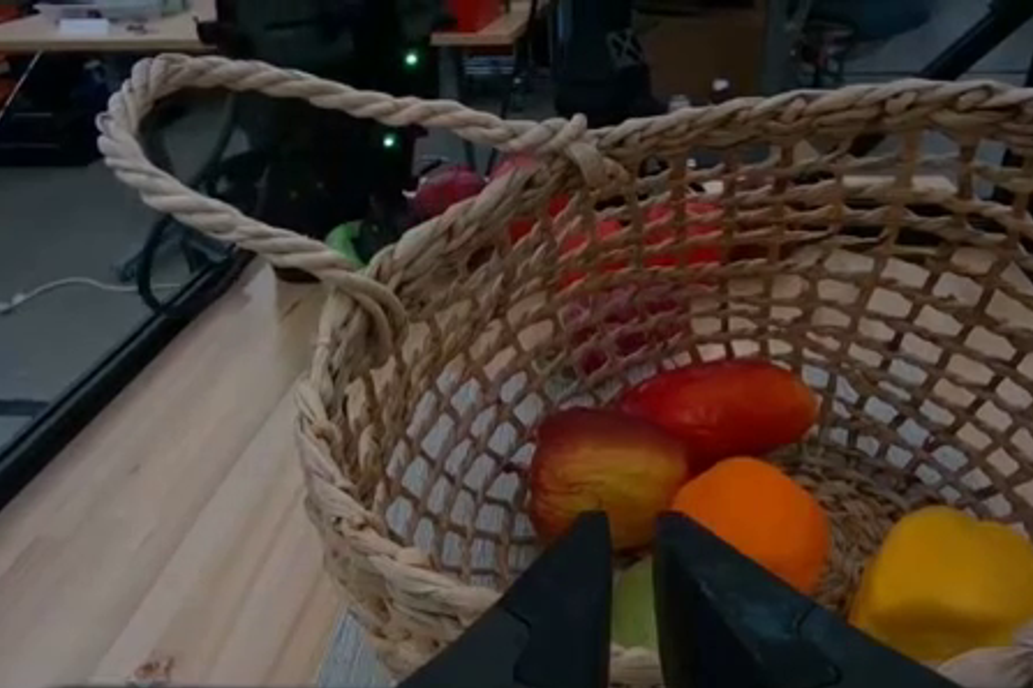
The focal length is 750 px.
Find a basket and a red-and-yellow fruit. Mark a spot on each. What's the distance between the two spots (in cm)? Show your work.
Basket: pixel (1001, 278), depth ≈ 31.7 cm
Red-and-yellow fruit: pixel (606, 465), depth ≈ 30.3 cm
Difference across the image ≈ 18.7 cm
Depth difference = 31.7 - 30.3 = 1.4 cm
Distance = √(difference across the image² + depth difference²) = √(18.7² + 1.4²) = 18.8 cm
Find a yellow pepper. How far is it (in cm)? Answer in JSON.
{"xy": [955, 580], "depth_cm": 28.9}
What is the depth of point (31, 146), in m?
3.782
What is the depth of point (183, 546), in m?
0.424
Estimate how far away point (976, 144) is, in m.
0.281
